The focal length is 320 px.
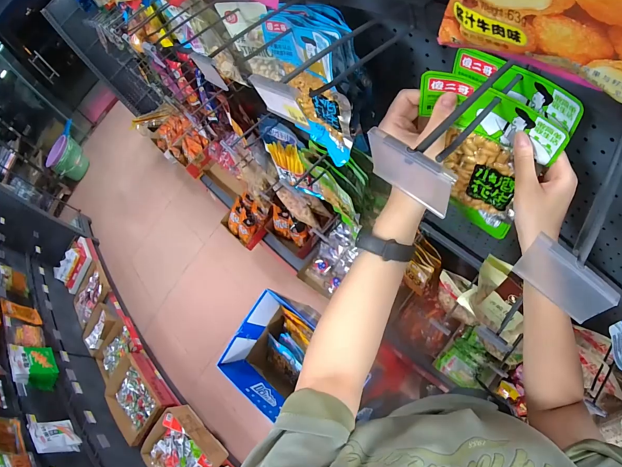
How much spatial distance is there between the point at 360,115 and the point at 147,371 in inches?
59.90

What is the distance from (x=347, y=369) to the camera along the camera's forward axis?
0.987 feet

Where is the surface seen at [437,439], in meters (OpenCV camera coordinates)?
(0.117, 0.206, 0.252)

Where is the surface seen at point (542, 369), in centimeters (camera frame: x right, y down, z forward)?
(23.7, 14.3, 24.9)

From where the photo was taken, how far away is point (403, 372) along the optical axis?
1095 millimetres

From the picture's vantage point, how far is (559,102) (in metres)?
0.209

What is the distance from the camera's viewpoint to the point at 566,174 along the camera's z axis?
212 millimetres

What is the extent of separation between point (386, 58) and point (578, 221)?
1.221 feet

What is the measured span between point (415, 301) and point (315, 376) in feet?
2.801

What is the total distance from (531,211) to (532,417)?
0.802 feet

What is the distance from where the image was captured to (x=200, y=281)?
1.639 m

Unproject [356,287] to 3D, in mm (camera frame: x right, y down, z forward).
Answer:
(42, 50, 295)

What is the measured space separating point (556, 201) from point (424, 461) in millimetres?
264

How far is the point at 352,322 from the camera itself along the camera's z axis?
0.298 meters

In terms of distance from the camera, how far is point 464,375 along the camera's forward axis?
36.92 inches

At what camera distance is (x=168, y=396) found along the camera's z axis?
128.1 cm

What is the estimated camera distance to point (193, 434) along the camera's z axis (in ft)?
3.651
